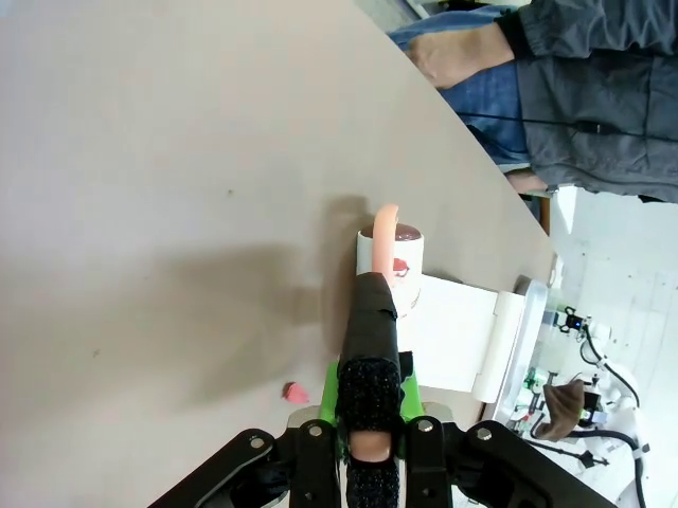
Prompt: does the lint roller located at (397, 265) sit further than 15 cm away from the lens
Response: yes

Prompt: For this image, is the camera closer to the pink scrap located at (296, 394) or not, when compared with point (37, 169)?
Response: no

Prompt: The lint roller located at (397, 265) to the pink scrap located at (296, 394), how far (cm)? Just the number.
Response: 11.1

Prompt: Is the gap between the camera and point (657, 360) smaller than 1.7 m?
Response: no

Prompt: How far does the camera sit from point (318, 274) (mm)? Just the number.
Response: 248

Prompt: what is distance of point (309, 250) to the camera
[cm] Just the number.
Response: 23.8

